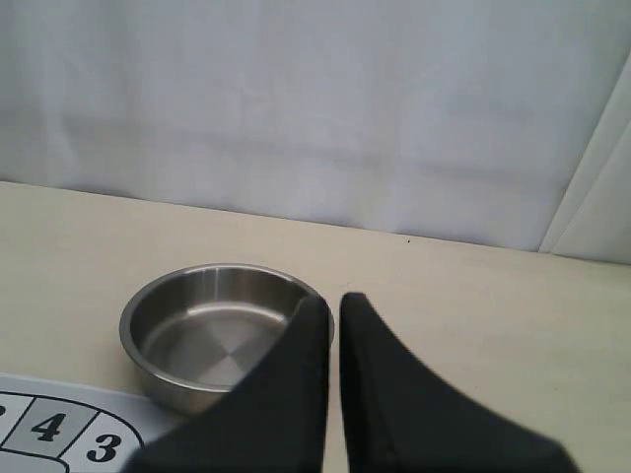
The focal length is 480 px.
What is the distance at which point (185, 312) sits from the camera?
0.48 m

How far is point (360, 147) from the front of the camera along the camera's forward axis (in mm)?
677

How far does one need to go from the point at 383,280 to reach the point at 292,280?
0.515 ft

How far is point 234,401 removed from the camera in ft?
0.23

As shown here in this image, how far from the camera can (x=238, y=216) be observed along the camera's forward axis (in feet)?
2.35

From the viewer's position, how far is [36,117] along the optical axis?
68.5 cm

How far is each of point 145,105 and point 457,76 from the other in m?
0.42

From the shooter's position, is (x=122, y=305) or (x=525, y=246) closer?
(x=122, y=305)

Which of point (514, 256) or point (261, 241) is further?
point (514, 256)

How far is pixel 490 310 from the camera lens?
56.6 centimetres

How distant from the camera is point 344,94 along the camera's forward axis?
0.65m

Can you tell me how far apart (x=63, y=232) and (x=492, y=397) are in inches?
20.41

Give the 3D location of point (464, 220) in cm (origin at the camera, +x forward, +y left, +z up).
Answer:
(71.7, -22.1, -0.4)

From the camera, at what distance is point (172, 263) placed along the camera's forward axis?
571mm

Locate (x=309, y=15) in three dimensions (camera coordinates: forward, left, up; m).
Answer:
(0.607, 0.007, 0.251)

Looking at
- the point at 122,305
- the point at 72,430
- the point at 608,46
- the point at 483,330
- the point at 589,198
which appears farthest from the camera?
the point at 589,198

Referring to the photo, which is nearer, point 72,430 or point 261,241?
point 72,430

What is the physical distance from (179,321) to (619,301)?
21.47 inches

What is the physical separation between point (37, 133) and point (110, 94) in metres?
0.13

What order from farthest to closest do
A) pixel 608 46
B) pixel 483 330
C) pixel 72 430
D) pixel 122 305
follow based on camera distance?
pixel 608 46, pixel 483 330, pixel 122 305, pixel 72 430

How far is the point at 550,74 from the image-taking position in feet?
2.04

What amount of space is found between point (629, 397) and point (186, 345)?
0.41 meters

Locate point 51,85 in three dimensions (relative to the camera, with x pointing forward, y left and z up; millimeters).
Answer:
(665, 356, 179)
